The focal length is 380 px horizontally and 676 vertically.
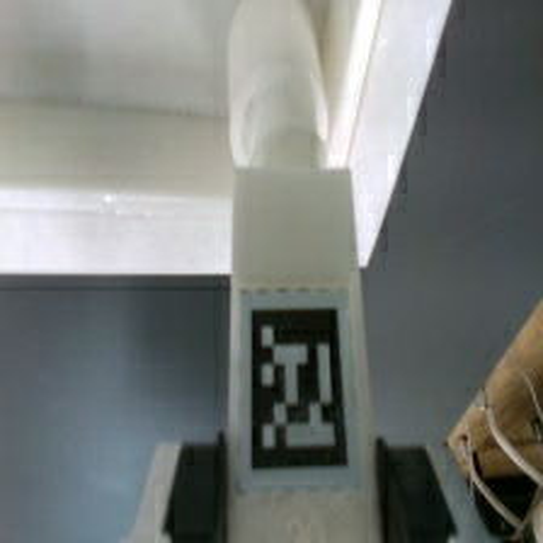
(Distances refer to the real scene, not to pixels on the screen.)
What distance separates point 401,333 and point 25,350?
0.747 ft

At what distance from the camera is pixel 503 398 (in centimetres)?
200.5

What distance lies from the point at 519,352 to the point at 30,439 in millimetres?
2065

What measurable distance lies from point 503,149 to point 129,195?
0.555 ft

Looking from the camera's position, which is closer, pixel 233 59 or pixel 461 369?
pixel 233 59

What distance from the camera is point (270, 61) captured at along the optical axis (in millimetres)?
94

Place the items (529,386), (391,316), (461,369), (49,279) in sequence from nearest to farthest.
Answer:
(49,279), (391,316), (461,369), (529,386)

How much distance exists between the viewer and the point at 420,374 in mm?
282

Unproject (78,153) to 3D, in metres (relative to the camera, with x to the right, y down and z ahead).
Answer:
(-0.071, -0.023, 0.139)

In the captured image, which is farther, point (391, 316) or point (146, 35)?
point (391, 316)

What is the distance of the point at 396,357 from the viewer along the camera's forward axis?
267 mm

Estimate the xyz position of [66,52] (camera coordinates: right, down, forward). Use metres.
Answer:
(-0.075, -0.043, 0.137)

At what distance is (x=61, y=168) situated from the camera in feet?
0.45

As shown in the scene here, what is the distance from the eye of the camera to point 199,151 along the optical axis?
0.15m

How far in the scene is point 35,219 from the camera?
0.14 meters

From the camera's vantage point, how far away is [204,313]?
0.720 feet

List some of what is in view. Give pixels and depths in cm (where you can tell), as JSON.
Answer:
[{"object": "leg", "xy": [296, 267]}, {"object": "panel", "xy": [98, 170], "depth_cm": 13.8}]

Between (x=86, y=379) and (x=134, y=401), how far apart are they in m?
0.03
